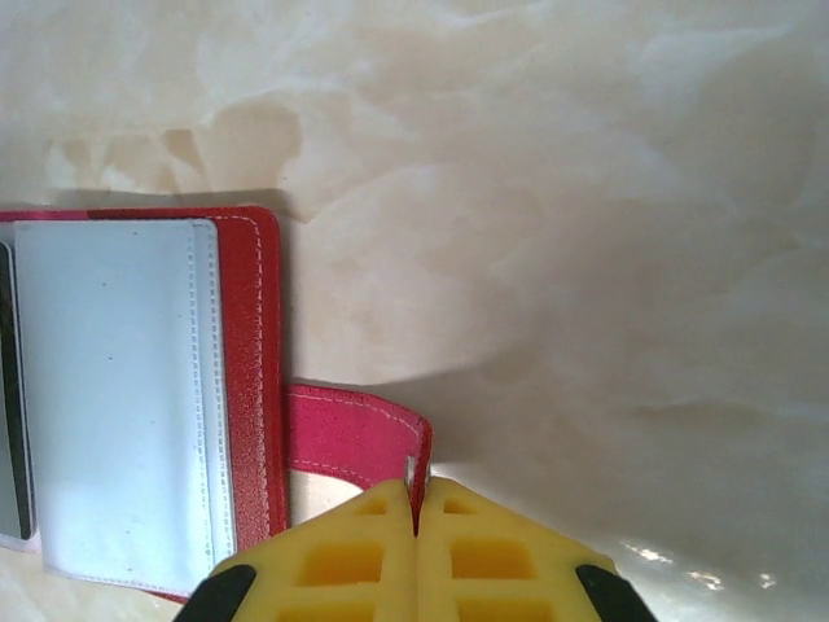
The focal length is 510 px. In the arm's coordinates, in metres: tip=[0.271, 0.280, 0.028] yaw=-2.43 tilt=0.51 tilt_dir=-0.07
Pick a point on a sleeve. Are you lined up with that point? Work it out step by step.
Sleeve: pixel (117, 389)
Where the gripper would land: (449, 470)
Gap right in the image ≈ -0.083 m
Gap up in the image ≈ 0.014 m
Image right, in the arm's axes = (cos(yaw), sin(yaw)) = (cos(-2.43), sin(-2.43)) = (-0.757, -0.653)
Image up, in the arm's axes = (-sin(yaw), cos(yaw)) = (0.653, -0.757)
Move = gap right × image right + gap up × image up = -0.083 × (-0.757, -0.653) + 0.014 × (0.653, -0.757) = (0.072, 0.044) m
Target = tip + move = (0.271, 0.280) + (0.072, 0.044) = (0.343, 0.324) m
Distance to move = √(0.072² + 0.044²) = 0.084 m
Lined up (within 0.02 m)? 0.084 ≥ 0.02, so no
